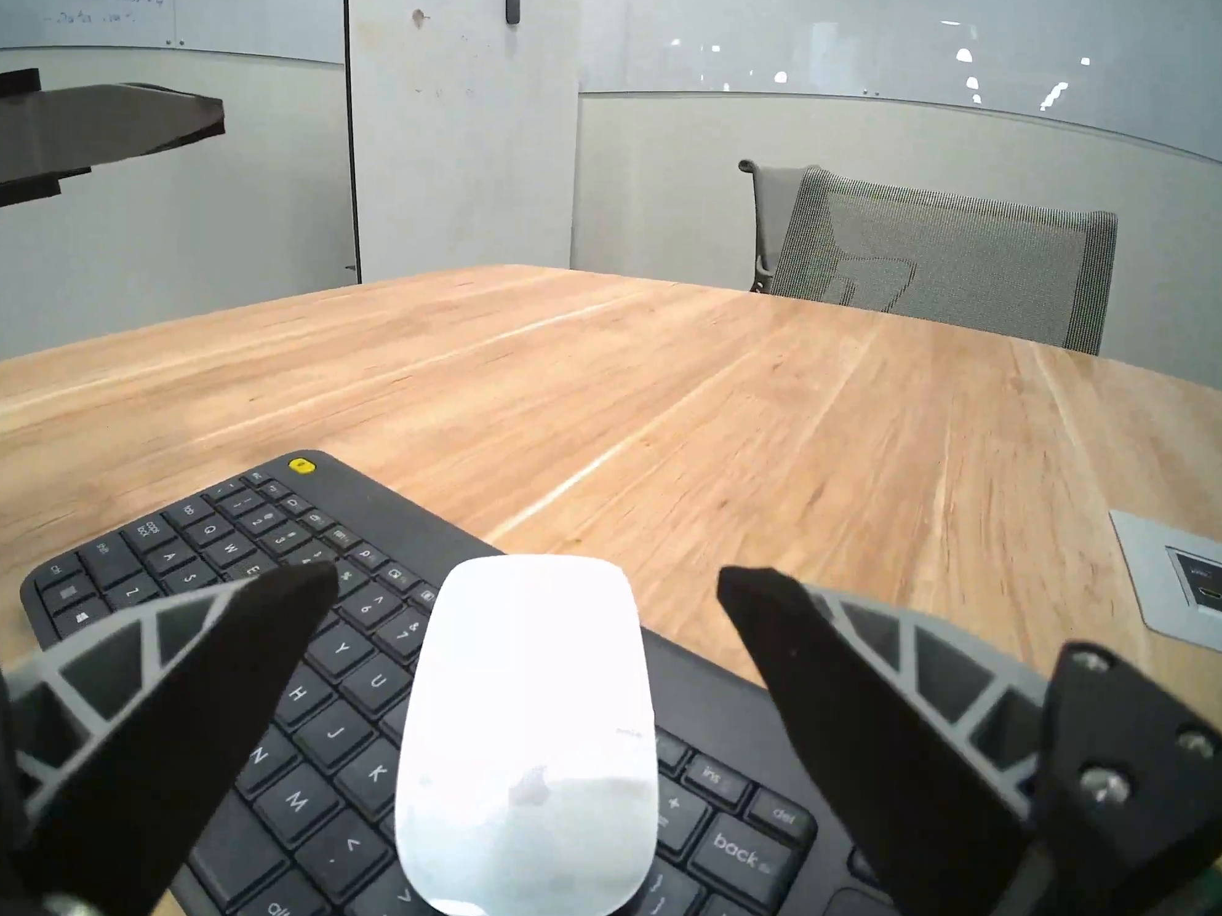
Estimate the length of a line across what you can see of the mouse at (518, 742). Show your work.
Physical size ≈ 5.6 cm
Edge pixels: (401, 742), (654, 742)
Size in the image = 654 − 401 = 253 px
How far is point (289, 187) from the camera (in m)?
1.990
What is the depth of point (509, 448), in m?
0.350
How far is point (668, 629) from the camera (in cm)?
21.4
